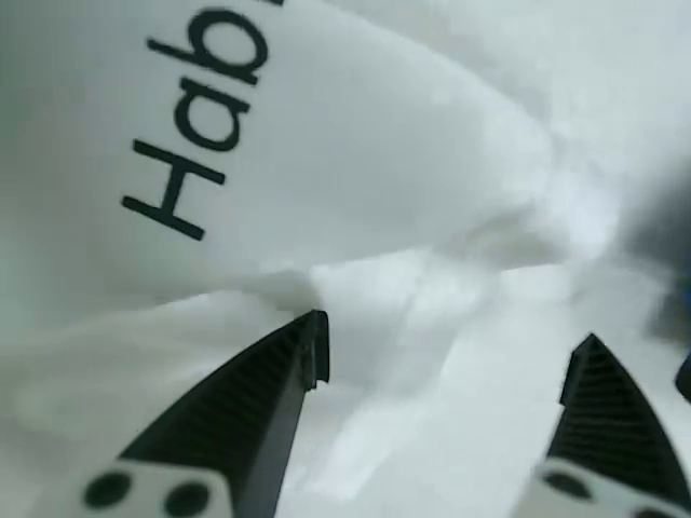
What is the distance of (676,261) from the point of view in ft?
0.42

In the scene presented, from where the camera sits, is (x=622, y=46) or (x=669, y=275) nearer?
(x=622, y=46)

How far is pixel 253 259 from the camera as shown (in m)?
0.14

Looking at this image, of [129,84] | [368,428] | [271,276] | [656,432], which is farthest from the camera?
[368,428]

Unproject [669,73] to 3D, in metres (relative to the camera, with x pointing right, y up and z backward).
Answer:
(0.069, 0.038, -0.103)

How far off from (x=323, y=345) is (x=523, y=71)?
80mm

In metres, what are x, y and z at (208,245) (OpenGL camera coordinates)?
(-0.037, 0.002, -0.138)

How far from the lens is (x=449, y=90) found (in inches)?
4.27

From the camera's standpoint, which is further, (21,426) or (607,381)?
(21,426)

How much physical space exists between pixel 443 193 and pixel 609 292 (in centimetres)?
5.7

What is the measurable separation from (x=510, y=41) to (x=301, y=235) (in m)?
0.07

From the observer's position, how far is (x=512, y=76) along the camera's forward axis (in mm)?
106

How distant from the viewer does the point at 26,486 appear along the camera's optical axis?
22.2cm

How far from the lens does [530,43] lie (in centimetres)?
10.2

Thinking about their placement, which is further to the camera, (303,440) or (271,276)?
(303,440)

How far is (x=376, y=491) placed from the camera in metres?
0.20

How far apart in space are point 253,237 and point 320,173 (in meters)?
0.03

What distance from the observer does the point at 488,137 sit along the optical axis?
11.4 cm

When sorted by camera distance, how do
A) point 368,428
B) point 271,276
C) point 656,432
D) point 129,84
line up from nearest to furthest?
point 656,432, point 129,84, point 271,276, point 368,428

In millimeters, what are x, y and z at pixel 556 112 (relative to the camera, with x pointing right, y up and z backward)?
(48, 31, -110)

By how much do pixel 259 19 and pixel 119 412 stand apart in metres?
0.15

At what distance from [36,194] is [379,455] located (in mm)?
146

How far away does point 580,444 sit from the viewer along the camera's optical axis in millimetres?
83
